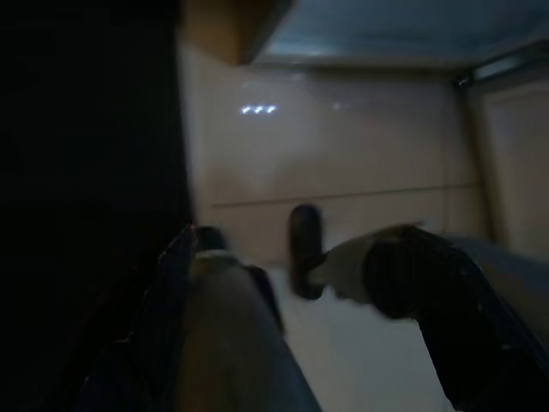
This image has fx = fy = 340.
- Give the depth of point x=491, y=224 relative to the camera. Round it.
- 84 cm.
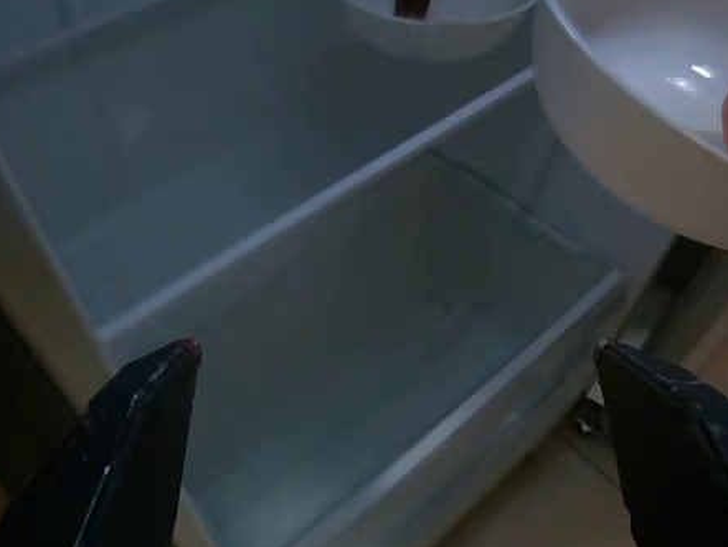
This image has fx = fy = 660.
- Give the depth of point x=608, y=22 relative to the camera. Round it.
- 29 cm.
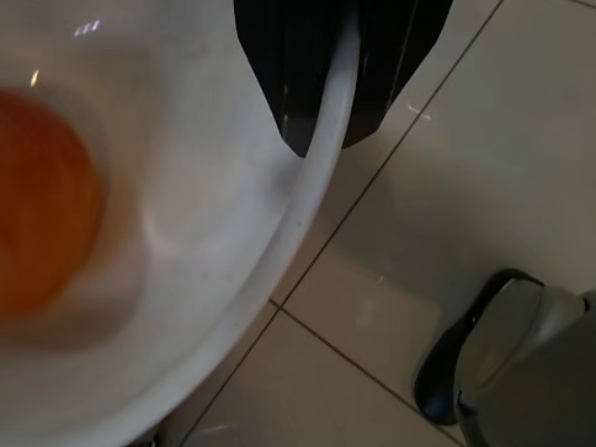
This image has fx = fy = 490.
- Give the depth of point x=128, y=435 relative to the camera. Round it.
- 8 cm.
